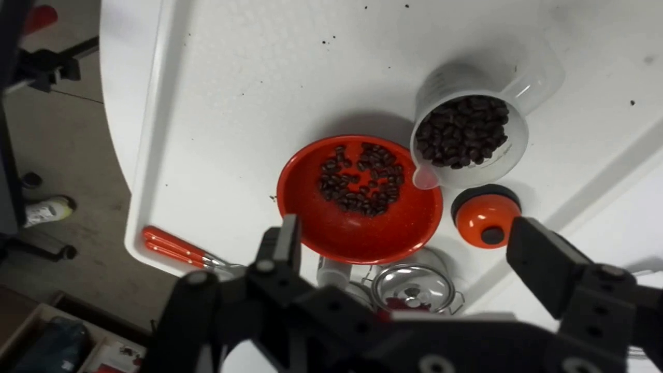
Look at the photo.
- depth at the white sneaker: 157 cm
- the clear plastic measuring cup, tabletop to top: 9 cm
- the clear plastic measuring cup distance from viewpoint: 33 cm
